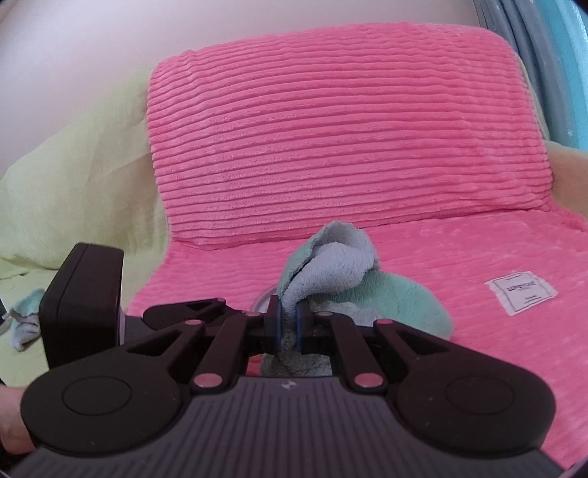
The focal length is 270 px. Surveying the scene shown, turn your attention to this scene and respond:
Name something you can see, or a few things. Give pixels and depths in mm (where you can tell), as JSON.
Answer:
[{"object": "white tag", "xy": [520, 296], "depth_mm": 240}, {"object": "cloth", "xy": [330, 268]}]

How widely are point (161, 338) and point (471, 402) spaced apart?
0.086 meters

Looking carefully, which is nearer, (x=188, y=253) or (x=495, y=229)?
(x=495, y=229)

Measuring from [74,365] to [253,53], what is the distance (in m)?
0.584

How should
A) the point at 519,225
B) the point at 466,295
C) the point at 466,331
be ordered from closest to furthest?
the point at 466,331
the point at 466,295
the point at 519,225

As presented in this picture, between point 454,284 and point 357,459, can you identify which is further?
point 454,284

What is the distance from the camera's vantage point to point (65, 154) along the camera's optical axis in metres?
0.573

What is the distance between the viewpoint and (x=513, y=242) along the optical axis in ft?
1.150

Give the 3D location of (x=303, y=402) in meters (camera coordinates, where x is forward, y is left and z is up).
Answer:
(0.051, -0.003, -0.034)

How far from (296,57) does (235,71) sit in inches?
4.88

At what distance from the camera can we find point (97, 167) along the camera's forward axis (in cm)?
57.4

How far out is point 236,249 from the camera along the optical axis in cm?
54.6

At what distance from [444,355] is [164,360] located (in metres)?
0.075

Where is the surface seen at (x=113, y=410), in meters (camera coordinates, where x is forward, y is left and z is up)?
(0.040, 0.038, -0.036)

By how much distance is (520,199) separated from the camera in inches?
17.48

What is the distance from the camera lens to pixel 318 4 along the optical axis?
1.796 feet

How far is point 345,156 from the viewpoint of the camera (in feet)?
1.561

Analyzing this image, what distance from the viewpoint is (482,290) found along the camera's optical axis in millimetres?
275
